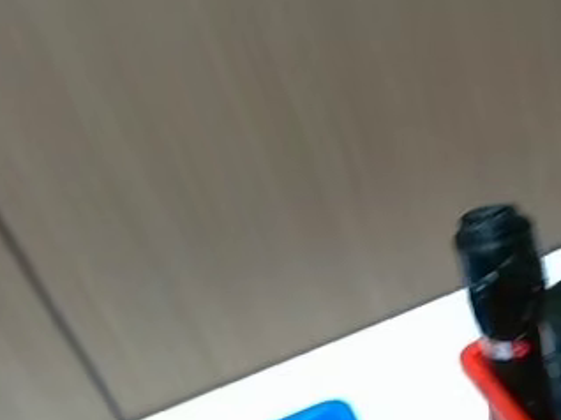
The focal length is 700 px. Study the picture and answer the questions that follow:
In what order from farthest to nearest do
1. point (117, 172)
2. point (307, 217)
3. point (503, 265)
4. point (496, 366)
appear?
point (307, 217), point (117, 172), point (496, 366), point (503, 265)

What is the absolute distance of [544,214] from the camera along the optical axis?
567 mm

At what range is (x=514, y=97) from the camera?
0.524m

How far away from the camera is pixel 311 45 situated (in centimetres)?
48.7

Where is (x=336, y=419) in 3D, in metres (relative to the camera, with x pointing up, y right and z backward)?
(-0.117, 0.031, -0.387)

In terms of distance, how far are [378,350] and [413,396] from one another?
2.66 inches

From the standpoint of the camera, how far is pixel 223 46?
0.479m

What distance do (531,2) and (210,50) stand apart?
23.6 centimetres

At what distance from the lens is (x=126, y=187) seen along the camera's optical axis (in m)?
0.503

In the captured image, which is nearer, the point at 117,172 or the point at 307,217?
the point at 117,172

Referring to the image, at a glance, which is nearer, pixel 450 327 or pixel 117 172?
pixel 117 172

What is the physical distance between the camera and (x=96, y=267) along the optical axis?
1.704ft

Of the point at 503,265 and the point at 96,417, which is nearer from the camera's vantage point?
the point at 503,265

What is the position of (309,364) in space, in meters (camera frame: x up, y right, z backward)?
(-0.124, 0.024, -0.561)

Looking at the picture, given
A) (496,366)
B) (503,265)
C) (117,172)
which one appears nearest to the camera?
(503,265)

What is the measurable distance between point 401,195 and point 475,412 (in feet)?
0.576

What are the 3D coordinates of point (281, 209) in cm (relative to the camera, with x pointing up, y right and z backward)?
(0.0, 0.2, -52.6)

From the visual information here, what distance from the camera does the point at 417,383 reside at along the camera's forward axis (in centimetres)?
49.7

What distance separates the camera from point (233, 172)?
1.675 ft

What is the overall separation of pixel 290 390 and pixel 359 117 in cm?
21.6

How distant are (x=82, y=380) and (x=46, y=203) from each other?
0.142 m

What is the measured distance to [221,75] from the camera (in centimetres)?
48.6

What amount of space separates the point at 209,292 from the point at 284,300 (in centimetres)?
5.9
